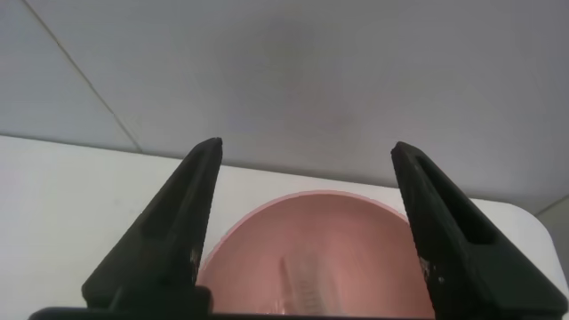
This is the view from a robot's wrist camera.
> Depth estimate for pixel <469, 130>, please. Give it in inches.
7.9in
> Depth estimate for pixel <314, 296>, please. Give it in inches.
8.1in
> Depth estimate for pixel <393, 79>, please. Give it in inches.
7.0in
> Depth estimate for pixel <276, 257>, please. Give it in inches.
8.2in
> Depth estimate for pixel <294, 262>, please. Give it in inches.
8.3in
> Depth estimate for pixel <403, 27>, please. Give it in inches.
5.9in
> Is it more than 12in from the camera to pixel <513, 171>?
no
